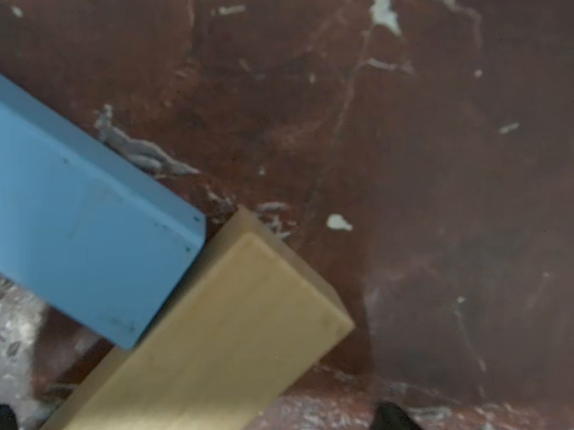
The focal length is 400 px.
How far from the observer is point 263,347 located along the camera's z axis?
8.4 centimetres

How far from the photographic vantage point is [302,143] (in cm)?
8.6

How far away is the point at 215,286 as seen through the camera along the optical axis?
0.077 metres

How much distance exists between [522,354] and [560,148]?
0.047 meters

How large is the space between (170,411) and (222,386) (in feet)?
0.042

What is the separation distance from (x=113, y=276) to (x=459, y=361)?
0.282 feet

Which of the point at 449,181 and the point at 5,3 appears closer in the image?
the point at 5,3

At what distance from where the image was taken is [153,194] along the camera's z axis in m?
0.074

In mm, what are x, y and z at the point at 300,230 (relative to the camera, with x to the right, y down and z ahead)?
(2, 3, 93)

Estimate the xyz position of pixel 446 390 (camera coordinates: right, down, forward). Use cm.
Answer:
(3.7, 4.1, 11.4)

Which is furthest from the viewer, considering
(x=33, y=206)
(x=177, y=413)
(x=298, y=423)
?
(x=298, y=423)

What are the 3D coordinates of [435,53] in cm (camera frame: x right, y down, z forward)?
(2.8, -3.0, 8.6)

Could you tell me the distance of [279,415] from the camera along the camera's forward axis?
10.8 centimetres

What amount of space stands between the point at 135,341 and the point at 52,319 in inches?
1.06

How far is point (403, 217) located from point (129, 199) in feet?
0.197

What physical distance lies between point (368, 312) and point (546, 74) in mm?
58

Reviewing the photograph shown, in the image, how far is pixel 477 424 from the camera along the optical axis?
11.9cm

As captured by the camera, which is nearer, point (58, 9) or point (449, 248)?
point (58, 9)

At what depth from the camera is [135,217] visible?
0.069 metres

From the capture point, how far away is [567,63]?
0.092 m

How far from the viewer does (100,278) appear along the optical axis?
7.1 centimetres

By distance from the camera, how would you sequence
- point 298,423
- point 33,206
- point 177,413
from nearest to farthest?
1. point 33,206
2. point 177,413
3. point 298,423

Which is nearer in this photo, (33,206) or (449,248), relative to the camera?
(33,206)
